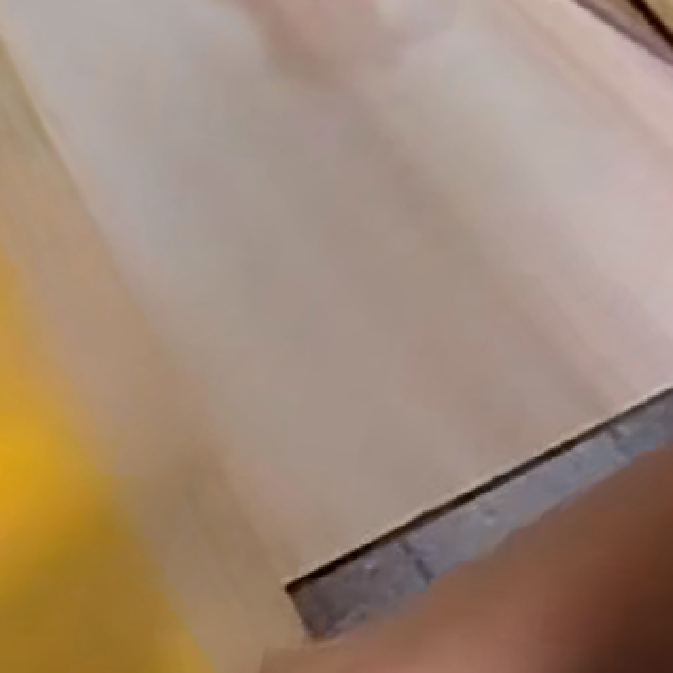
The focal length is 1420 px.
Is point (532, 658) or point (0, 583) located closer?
point (532, 658)

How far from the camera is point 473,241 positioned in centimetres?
86.6

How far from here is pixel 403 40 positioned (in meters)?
0.96

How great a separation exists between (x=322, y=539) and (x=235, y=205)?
232 mm

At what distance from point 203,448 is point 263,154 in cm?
25.2

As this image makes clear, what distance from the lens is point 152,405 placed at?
2.332 ft

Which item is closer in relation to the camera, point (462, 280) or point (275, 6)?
point (462, 280)

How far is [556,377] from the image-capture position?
804mm

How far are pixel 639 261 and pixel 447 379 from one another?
0.489ft

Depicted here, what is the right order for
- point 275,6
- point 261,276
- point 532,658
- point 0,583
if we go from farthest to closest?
point 275,6
point 261,276
point 0,583
point 532,658

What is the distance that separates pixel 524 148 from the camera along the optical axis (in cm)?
91.0

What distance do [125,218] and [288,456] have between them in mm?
185

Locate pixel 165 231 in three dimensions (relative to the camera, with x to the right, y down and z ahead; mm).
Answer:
(-100, -61, 826)

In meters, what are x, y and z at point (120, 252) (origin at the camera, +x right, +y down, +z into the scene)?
(-0.121, -0.047, 0.791)

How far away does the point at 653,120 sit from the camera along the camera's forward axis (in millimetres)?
928

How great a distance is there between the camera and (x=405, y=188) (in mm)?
886

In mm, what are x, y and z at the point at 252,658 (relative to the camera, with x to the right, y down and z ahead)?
(-35, 135, 590)

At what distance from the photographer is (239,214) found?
85.2cm

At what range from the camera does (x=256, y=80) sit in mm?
929

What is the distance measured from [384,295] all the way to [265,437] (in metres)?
0.14

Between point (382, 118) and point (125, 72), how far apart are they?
6.53 inches

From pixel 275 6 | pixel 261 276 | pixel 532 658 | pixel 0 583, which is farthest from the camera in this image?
pixel 275 6

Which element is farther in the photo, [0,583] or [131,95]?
[131,95]
